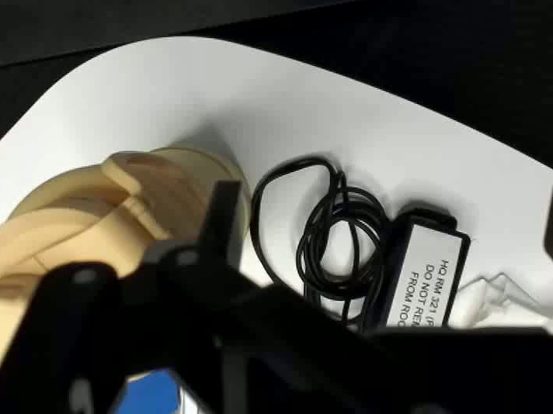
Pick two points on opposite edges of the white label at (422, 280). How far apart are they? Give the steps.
True size ≈ 4.0 cm
Opposite edges: (399, 274), (452, 288)
Apparent size = √((452 - 399)² + (288 - 274)²) = 55 px
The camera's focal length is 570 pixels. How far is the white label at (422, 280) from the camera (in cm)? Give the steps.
Depth = focal length × true size / apparent size = 570 × 4.0 / 55 = 41.5 cm
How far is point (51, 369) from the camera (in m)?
0.084
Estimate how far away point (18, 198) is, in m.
0.431
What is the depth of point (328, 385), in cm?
7.5
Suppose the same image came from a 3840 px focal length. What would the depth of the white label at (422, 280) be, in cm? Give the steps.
Depth = focal length × true size / apparent size = 3840 × 4.0 / 55 = 279.3 cm
